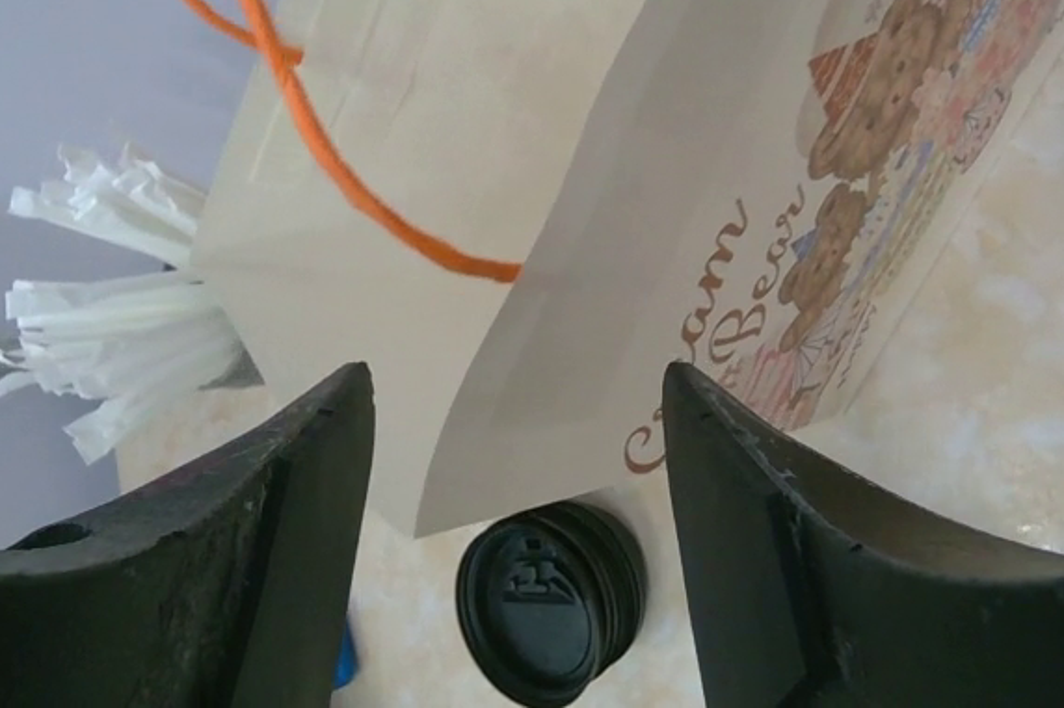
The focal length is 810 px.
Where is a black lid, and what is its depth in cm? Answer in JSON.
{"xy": [553, 563], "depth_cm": 40.8}
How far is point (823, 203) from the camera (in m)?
0.242
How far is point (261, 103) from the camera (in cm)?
21.8
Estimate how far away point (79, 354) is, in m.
0.397
